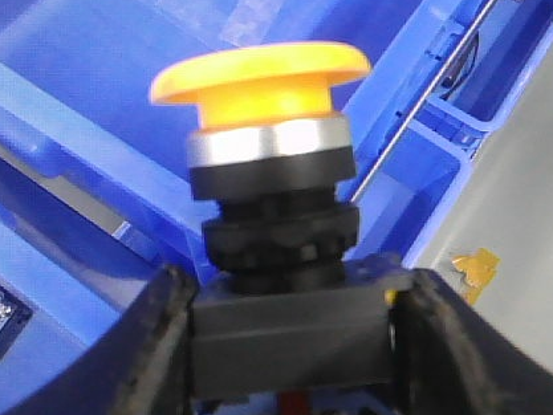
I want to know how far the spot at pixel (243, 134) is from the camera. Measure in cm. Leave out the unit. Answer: 10.5
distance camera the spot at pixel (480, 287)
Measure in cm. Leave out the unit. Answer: 113.8
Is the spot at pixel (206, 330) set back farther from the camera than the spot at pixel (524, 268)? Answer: Nope
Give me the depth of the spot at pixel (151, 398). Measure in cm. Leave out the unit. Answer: 8.1
